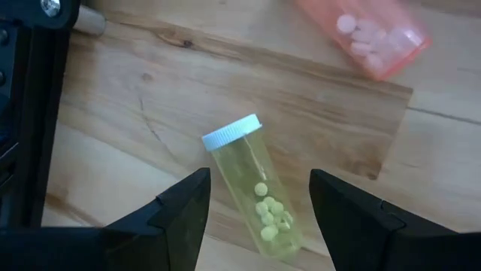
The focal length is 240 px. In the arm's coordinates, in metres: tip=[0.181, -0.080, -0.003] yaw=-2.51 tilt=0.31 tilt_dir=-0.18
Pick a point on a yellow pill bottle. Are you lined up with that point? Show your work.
Yellow pill bottle: at (234, 143)
Where the gripper would land: (267, 173)
Error right in the image ≈ -0.016 m
Error up in the image ≈ 0.015 m
Image right, in the arm's axes = (cos(yaw), sin(yaw)) = (cos(-2.51), sin(-2.51)) = (-0.807, -0.590)
Image up, in the arm's axes = (-sin(yaw), cos(yaw)) = (0.590, -0.807)
Move = error right · image right + error up · image up = -0.016 · (-0.807, -0.590) + 0.015 · (0.590, -0.807) = (0.022, -0.003) m
New position = tip + move = (0.181, -0.080) + (0.022, -0.003) = (0.203, -0.083) m
Length of the move = √(0.022² + (-0.003)²) = 0.022 m
Lined up (within 0.02 m)? 0.022 ≥ 0.02, so no
